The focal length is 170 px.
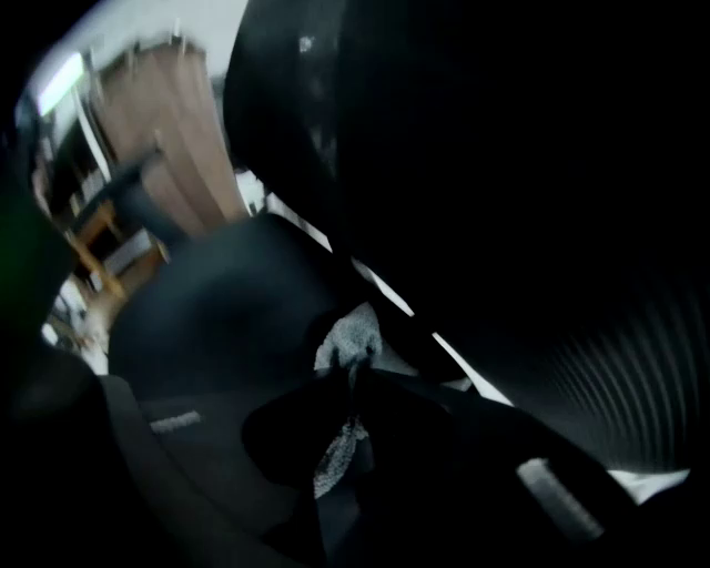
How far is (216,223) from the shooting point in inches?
20.05

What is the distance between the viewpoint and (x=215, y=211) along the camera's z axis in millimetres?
473

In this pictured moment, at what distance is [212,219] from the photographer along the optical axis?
0.491m

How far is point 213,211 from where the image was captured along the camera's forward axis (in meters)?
0.470

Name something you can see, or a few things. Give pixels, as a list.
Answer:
- grey cloth (346, 330)
